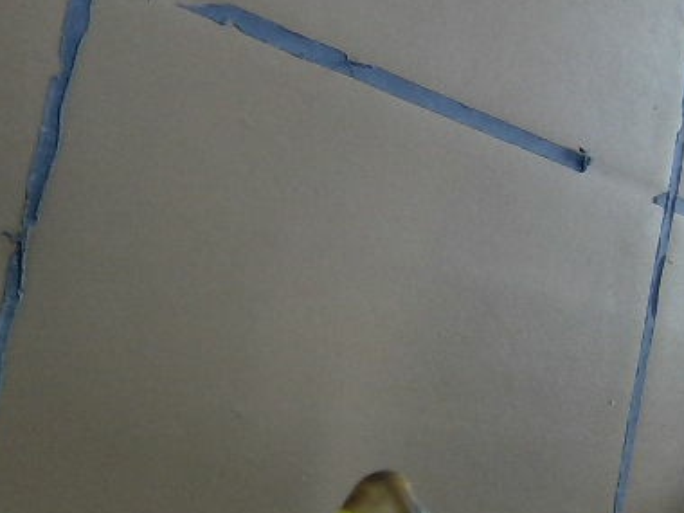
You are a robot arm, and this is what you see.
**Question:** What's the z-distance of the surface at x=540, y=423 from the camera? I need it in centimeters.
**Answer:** Approximately 48.3 centimeters.

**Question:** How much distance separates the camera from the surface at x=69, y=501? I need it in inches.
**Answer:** Approximately 12.5 inches.

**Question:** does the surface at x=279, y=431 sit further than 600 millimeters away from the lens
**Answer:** No.

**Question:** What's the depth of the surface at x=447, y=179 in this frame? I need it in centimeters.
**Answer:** Approximately 42.8 centimeters.

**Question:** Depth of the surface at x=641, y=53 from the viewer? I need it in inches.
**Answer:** Approximately 20.4 inches.

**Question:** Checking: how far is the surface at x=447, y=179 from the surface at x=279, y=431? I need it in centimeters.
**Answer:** Approximately 15.2 centimeters.

